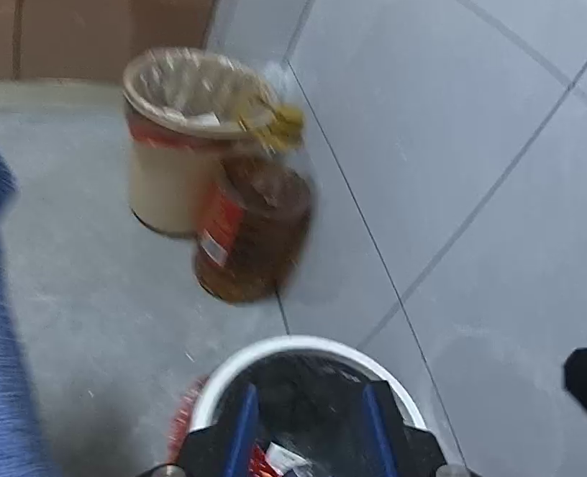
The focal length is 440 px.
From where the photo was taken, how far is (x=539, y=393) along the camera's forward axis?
0.306 metres

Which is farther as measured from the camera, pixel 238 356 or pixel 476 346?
pixel 238 356

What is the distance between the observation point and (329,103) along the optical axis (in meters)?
0.687

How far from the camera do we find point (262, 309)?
79.8 cm

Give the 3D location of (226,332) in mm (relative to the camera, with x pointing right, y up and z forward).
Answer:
(-115, -159, 741)

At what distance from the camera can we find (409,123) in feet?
1.613

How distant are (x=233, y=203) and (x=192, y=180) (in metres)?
0.115

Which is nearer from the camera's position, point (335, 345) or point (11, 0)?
point (335, 345)

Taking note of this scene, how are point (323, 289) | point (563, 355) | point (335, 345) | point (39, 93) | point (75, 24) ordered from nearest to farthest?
point (563, 355) → point (335, 345) → point (323, 289) → point (75, 24) → point (39, 93)

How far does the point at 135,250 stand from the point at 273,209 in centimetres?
30.3

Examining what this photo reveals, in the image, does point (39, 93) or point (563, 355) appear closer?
point (563, 355)

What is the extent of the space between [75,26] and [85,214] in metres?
0.443

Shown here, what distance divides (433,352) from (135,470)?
43.1 cm

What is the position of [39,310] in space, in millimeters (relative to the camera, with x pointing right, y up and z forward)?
(-423, -110, 639)

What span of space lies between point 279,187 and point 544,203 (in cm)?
43.0

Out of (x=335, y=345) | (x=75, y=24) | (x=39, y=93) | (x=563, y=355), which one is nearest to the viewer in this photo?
(x=563, y=355)

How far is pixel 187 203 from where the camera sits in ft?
2.484

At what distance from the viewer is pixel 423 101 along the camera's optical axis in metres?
0.469

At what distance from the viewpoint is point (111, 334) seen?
2.168 feet

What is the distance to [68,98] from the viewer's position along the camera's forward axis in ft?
3.167

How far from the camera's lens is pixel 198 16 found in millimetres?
911

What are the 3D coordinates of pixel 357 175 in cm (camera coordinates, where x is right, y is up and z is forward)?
(8.7, 8.7, 59.8)

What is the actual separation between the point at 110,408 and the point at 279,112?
490 millimetres
